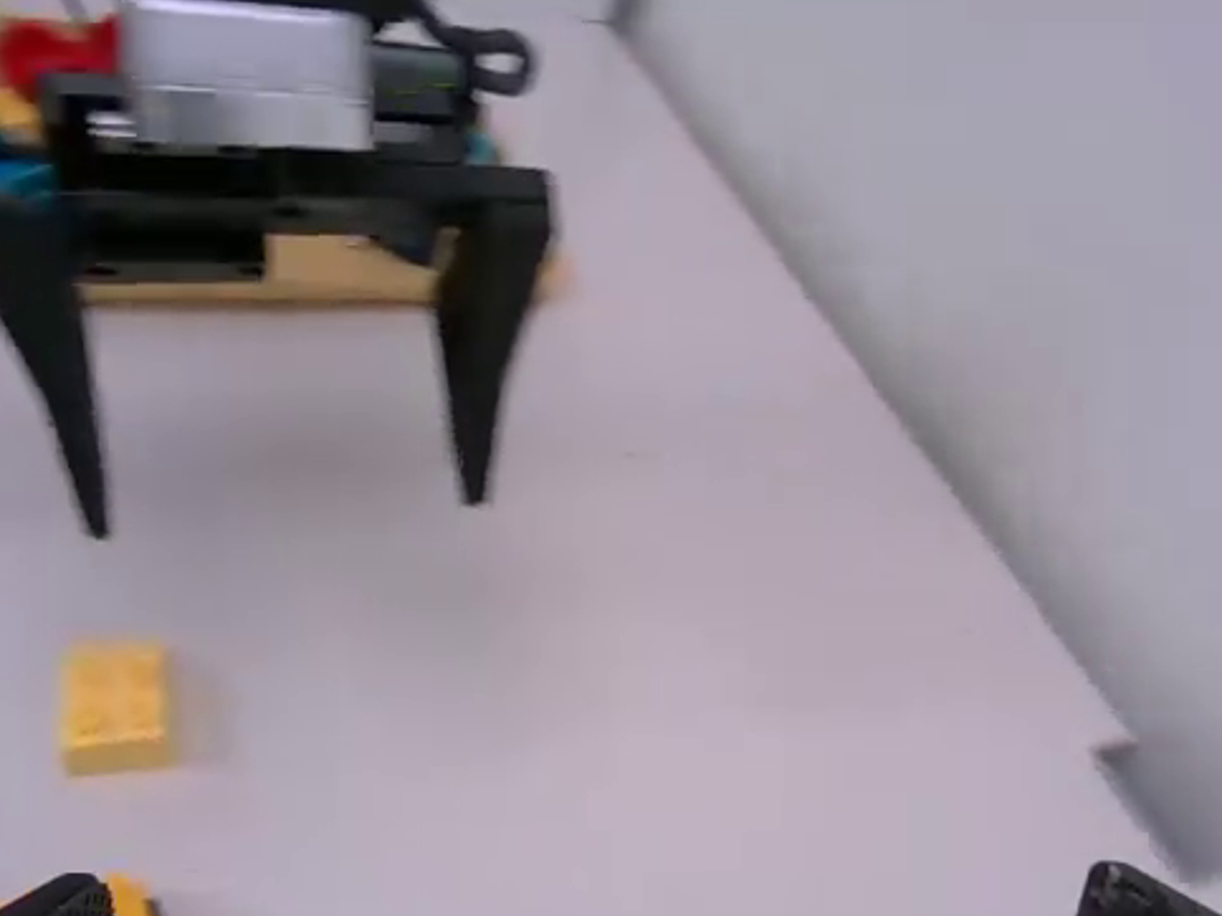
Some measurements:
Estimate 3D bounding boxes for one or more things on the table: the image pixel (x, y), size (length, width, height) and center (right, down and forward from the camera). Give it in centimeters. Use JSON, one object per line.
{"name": "yellow block", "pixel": [115, 704], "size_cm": [4.2, 3.1, 1.9], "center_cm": [-16.0, 8.2, 31.2]}

